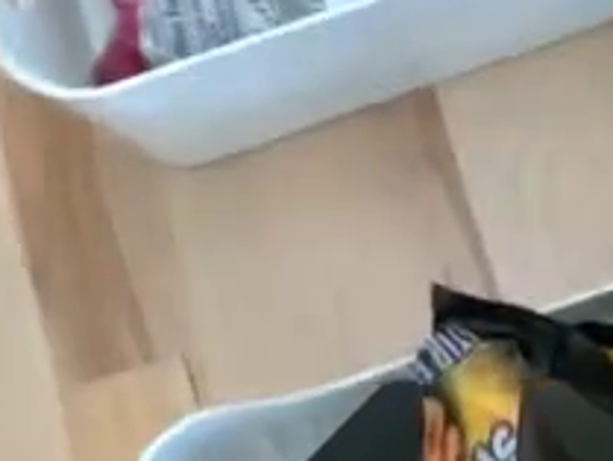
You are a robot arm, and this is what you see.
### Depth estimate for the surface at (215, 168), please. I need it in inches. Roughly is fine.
12 in

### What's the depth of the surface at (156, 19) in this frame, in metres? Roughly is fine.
0.25 m

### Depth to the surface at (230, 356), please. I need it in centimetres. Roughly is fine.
28 cm

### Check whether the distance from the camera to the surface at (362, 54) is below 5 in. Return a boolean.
false

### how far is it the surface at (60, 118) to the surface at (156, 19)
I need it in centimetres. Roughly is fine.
7 cm

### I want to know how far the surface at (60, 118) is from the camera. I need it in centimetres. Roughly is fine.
30 cm

